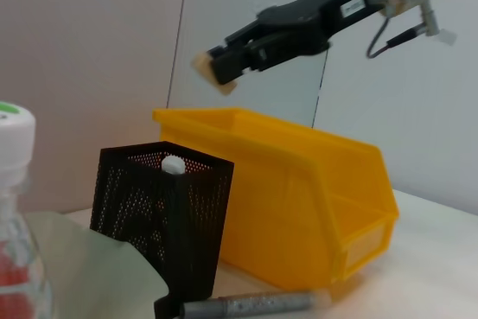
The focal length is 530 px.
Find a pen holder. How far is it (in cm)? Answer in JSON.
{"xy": [164, 213], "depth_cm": 35.2}
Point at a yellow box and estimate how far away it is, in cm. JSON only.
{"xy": [312, 213], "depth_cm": 42.5}
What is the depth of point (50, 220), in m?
0.37
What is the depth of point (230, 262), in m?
0.48
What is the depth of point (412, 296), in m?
0.50
